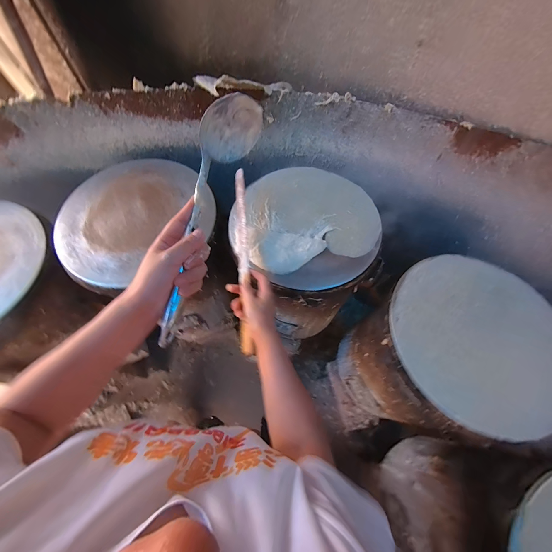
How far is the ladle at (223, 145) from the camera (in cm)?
33.8
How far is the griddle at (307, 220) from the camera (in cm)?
63.1
